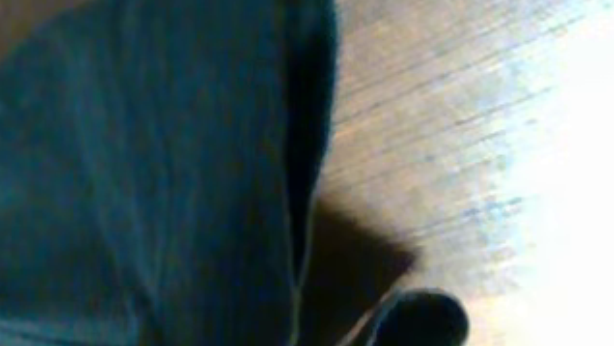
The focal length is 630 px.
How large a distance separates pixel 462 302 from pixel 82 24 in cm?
11.8

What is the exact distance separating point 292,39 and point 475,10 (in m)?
0.039

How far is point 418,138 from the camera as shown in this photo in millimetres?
152

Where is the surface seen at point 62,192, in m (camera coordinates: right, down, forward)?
(-0.062, 0.005, 0.153)

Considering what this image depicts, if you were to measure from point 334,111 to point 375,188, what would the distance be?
0.022 metres

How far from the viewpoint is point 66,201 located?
15.4cm

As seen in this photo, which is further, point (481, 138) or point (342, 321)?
point (342, 321)

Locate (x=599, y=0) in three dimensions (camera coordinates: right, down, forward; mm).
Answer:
(58, -35, 137)

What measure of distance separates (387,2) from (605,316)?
9.4 centimetres

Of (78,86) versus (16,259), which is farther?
(16,259)

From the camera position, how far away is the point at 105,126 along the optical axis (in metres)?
0.143

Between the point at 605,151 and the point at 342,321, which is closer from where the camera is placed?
the point at 605,151

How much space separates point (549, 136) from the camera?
150mm

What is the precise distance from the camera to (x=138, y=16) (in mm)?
136

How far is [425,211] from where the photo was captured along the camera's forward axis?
160 millimetres

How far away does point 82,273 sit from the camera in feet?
0.532

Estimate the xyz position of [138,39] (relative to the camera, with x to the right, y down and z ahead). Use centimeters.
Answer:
(-3.8, -3.0, 13.6)

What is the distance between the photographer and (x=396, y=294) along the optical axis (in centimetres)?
17.0

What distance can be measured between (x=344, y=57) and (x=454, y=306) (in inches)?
2.79

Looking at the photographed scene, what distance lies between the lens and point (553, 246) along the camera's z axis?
162mm

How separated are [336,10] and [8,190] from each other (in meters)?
0.095
